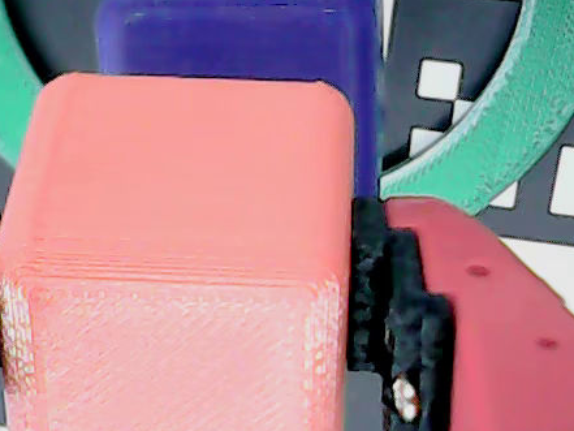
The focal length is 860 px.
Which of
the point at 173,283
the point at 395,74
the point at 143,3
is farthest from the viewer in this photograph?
the point at 395,74

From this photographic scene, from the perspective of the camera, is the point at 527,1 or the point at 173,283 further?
the point at 527,1

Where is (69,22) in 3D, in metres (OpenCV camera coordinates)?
(-0.028, -0.025, 0.111)

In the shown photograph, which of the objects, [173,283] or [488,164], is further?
[488,164]

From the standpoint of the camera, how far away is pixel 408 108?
4.32 inches

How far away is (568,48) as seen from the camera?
0.336 feet

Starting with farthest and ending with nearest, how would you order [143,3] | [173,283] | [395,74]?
[395,74] → [143,3] → [173,283]

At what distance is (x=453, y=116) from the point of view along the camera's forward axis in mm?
109

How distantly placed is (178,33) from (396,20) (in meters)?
0.037

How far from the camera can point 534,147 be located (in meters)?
0.108

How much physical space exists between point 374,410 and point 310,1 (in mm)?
72

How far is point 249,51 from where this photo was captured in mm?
78

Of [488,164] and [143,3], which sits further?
[488,164]

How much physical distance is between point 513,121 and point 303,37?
0.041 m

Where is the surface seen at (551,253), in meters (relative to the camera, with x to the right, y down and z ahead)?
(0.036, 0.005, 0.114)

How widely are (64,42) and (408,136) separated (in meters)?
0.047

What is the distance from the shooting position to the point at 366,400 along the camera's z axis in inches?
5.01

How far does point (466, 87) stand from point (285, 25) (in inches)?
1.52

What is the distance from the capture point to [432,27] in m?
0.105

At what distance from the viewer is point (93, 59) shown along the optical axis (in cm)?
11.3

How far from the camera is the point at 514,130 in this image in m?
0.107

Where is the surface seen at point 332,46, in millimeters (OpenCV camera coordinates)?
(4, -15, 77)
